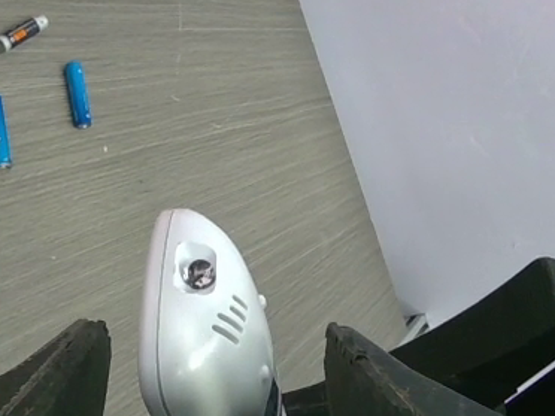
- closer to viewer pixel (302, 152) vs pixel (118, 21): Pixel (118, 21).
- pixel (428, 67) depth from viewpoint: 67.1 cm.
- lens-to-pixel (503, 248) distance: 67.5 cm.
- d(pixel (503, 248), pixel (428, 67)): 21.7 cm.
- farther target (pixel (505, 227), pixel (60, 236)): Pixel (505, 227).
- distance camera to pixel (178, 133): 46.1 cm.
